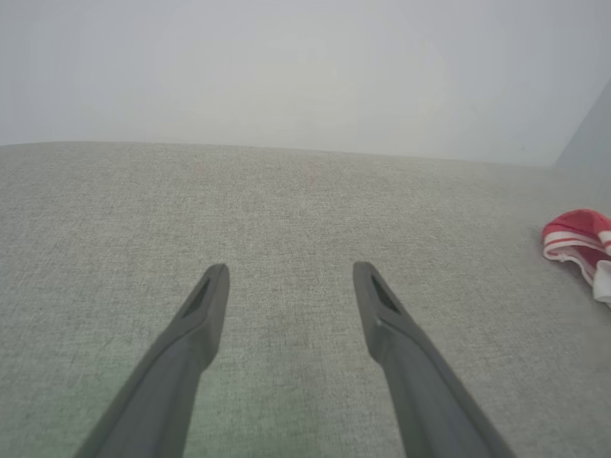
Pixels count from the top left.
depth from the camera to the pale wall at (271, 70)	47.4 centimeters.
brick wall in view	No.
